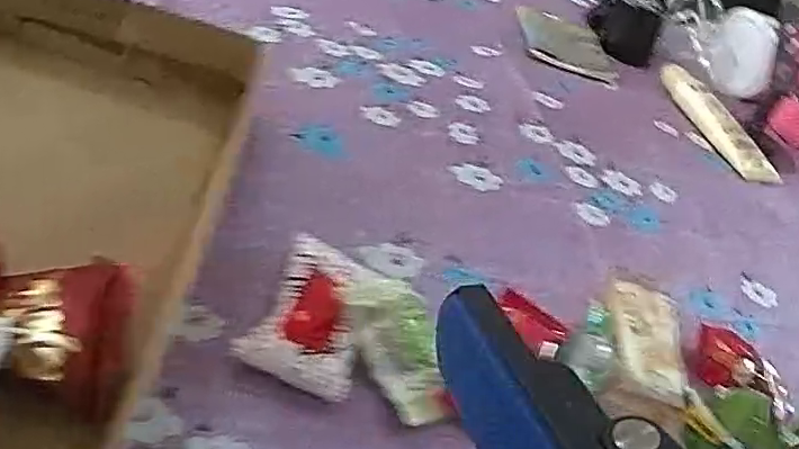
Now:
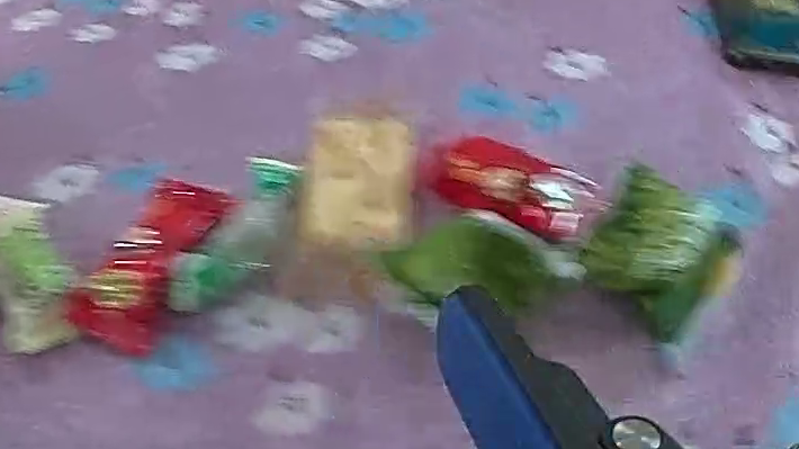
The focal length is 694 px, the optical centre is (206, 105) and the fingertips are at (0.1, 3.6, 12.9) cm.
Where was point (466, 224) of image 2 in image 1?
[742, 398]
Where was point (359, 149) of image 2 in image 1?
[644, 313]
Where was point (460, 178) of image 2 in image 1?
[717, 359]
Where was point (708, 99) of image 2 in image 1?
out of view
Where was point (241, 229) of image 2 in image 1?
[584, 354]
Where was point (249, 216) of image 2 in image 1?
[585, 345]
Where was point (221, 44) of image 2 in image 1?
[503, 176]
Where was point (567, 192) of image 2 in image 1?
[778, 390]
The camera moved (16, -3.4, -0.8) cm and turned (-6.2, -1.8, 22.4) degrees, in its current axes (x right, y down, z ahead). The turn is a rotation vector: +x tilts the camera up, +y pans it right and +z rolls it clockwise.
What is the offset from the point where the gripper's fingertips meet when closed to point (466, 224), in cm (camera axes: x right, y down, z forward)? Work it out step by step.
In image 1: (742, 398)
Lens distortion: too large to triangulate
Depth by eye ~ 18.9 cm
Right of the camera ~ 7.5 cm
Down from the camera ~ 3.5 cm
Offset = (right, down, depth) - fingertips = (7.5, 3.5, 18.9) - (0.1, 3.6, 12.9) = (7.4, -0.1, 6.0) cm
Between the fingers? no
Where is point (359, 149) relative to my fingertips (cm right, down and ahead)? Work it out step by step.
In image 1: (644, 313)
Lens distortion: too large to triangulate
Depth by eye ~ 25.8 cm
Right of the camera = (x - centre x) * depth / focal length = (359 - 206) * 25.8 / 694 = 5.7 cm
Down from the camera = (y - centre y) * depth / focal length = (149 - 105) * 25.8 / 694 = 1.6 cm
Offset = (right, down, depth) - fingertips = (5.7, 1.6, 25.8) - (0.1, 3.6, 12.9) = (5.6, -2.0, 12.9) cm
Between the fingers? no
